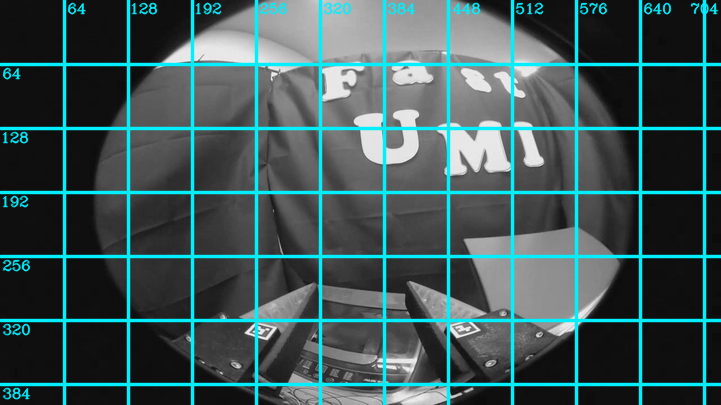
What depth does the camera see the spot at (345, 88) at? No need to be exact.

32 in

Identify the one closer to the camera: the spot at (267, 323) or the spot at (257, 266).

the spot at (267, 323)

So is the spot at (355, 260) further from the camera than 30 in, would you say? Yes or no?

yes

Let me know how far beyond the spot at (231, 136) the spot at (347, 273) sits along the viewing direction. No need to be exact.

11 in

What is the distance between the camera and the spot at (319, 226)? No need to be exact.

35 in

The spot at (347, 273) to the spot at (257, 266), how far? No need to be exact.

18 in

